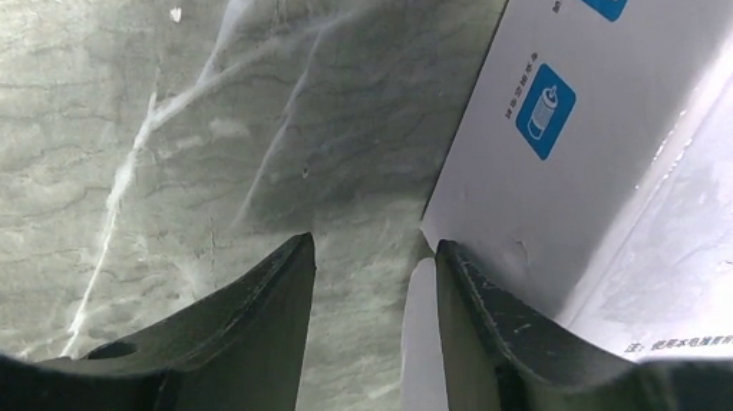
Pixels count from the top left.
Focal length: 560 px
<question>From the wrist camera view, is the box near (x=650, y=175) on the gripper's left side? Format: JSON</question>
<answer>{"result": false}</answer>
